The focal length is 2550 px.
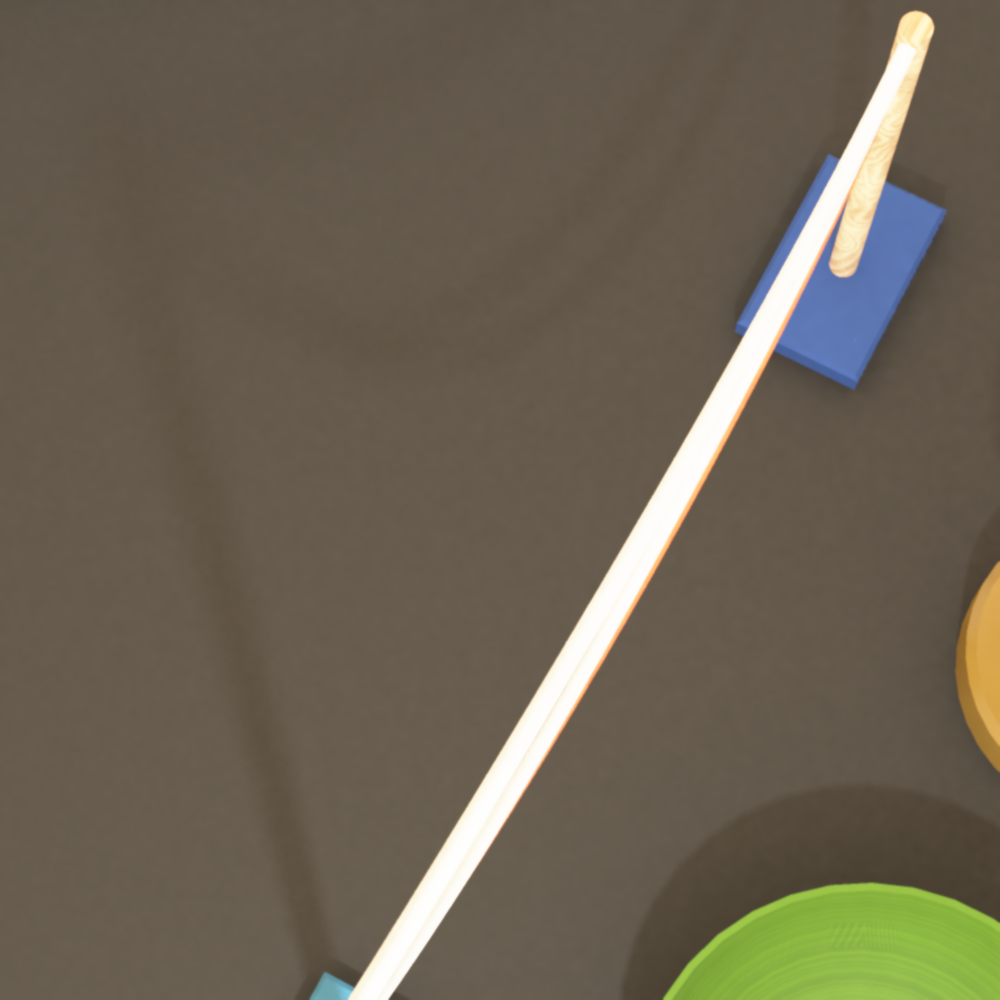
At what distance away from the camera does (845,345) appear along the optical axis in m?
1.167

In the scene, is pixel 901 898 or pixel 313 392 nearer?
pixel 901 898

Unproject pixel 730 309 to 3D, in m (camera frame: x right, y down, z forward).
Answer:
(0.108, -0.089, 1.189)

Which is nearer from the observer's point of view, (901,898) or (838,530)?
(901,898)

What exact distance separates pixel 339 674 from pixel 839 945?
24.9 cm

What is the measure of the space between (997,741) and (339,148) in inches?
16.36

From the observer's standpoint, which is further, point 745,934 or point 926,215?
point 926,215

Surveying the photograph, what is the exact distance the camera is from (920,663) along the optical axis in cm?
113.7

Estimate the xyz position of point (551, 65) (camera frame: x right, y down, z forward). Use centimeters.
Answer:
(2.5, -20.9, 122.9)

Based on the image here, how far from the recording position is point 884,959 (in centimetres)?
107.7

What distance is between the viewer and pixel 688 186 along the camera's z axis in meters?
1.209

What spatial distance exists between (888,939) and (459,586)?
0.245 meters

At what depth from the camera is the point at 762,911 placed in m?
1.047

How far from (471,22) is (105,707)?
0.376m

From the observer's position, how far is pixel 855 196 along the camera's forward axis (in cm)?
109.9

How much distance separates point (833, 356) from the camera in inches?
45.90

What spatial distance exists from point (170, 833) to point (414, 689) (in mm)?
124

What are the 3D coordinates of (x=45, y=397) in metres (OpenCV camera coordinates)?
(-0.210, -0.047, 1.178)

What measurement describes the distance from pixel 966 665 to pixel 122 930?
383 millimetres

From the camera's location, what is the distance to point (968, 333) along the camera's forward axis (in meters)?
1.185

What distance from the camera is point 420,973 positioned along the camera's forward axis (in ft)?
3.598
